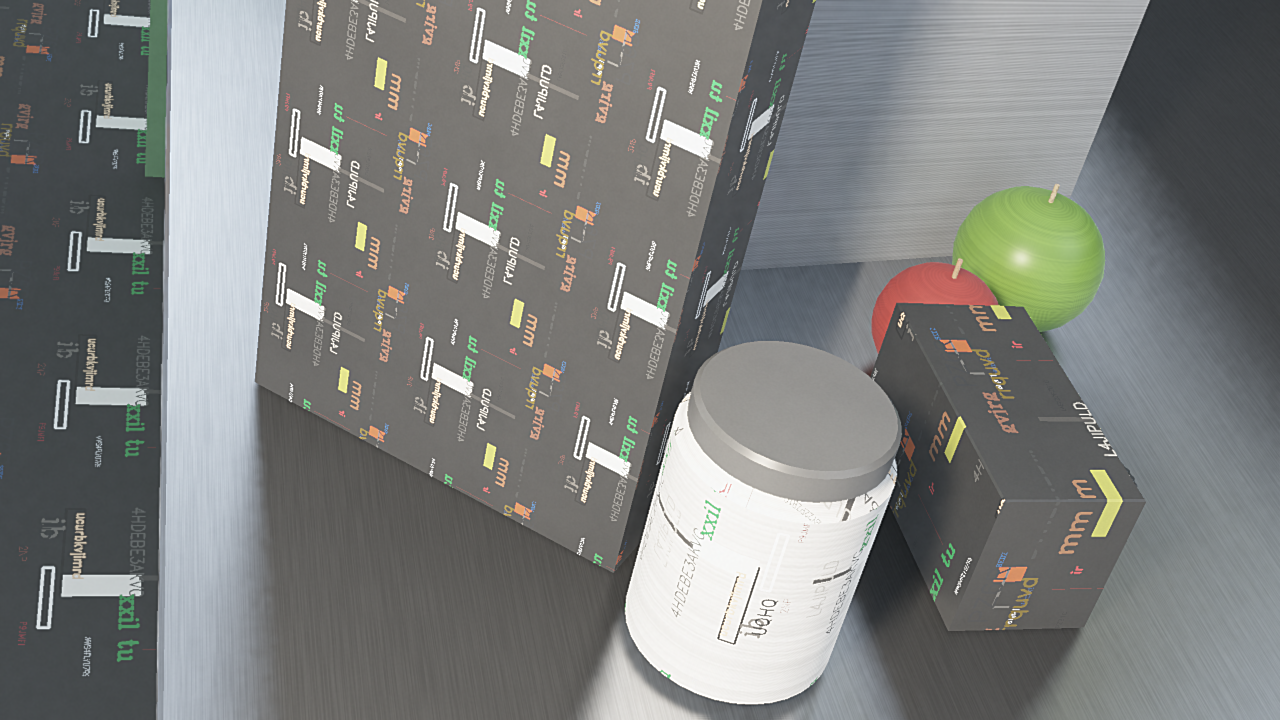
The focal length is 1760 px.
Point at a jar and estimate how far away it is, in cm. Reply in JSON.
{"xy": [762, 520], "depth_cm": 62.0}
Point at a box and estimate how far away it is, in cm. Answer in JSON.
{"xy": [1000, 470], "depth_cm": 70.8}
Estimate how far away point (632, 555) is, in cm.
73.7
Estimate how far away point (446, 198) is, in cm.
67.4
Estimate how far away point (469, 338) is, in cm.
70.3
